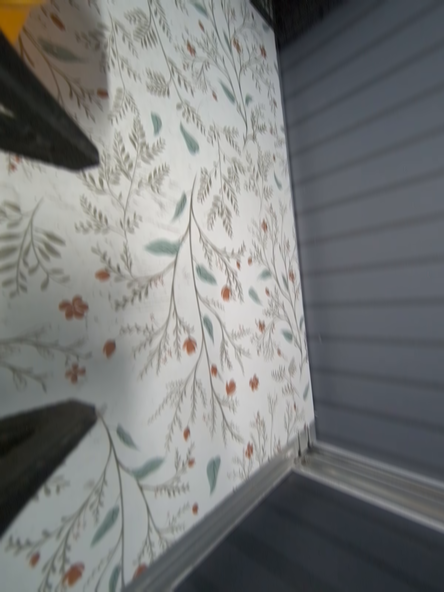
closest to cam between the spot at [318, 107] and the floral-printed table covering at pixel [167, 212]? The floral-printed table covering at pixel [167, 212].
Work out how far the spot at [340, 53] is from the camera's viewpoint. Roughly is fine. 39 cm.
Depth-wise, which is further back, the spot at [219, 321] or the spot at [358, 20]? The spot at [358, 20].
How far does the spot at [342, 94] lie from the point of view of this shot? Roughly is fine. 40 cm.
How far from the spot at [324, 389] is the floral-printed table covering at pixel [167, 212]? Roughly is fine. 37 cm.
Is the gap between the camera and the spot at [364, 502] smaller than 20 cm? No.
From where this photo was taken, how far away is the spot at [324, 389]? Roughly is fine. 43 cm.
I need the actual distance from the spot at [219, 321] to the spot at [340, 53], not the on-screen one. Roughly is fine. 48 cm.
